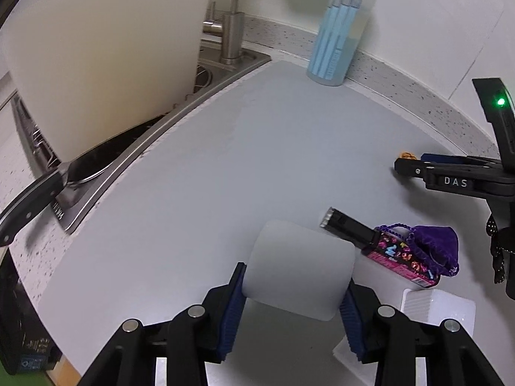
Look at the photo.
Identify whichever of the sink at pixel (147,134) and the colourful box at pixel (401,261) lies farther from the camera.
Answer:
I'd go with the sink.
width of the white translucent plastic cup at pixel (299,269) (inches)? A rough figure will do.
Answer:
It measures about 2 in.
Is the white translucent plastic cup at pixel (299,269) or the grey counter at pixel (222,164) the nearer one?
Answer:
The white translucent plastic cup is in front.
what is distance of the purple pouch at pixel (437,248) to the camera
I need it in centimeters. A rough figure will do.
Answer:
Maybe 17 cm.
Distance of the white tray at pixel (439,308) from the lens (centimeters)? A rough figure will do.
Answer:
I'd estimate 15 cm.
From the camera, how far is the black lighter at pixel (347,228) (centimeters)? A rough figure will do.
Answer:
Its depth is about 19 cm.
